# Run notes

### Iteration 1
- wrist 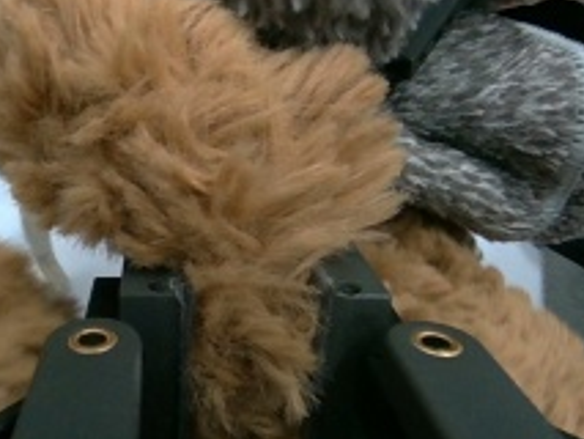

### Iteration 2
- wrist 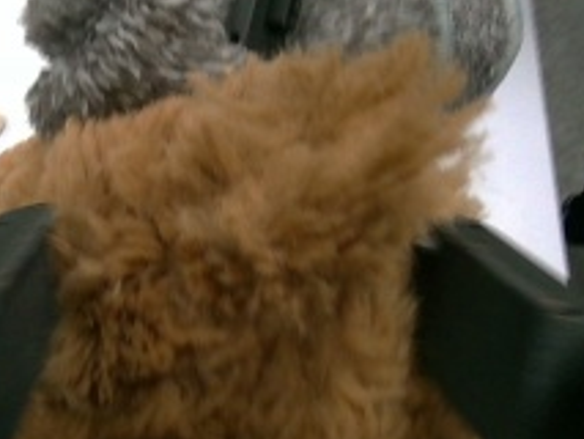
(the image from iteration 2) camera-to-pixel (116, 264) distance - 8.5 cm
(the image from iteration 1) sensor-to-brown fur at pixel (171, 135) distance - 9.0 cm
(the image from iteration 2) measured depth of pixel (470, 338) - 8.4 cm
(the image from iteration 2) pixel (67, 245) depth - 8.7 cm
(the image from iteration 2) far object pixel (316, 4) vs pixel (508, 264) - pixel (316, 4)
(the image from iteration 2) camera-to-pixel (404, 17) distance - 16.5 cm
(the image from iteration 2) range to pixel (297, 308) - 8.5 cm
